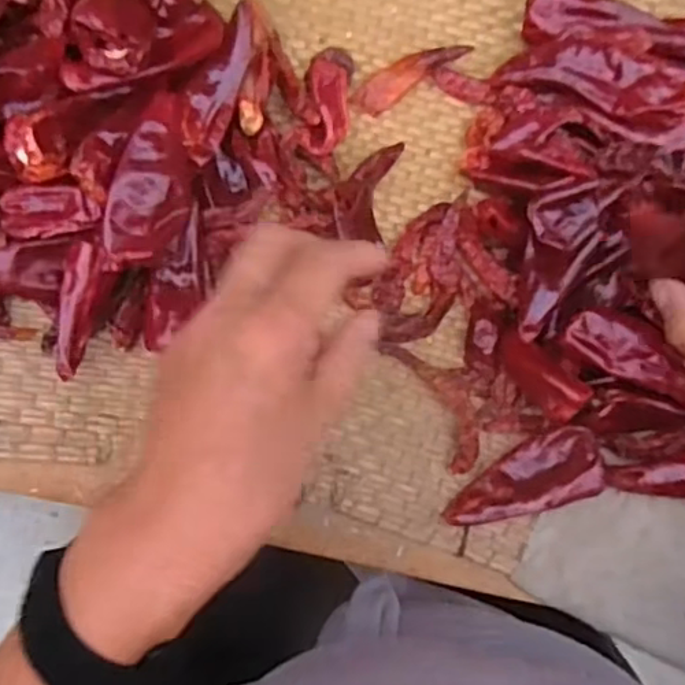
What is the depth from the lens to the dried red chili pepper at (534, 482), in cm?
38.0
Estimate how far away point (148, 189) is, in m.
0.36
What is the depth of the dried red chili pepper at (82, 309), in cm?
37.9
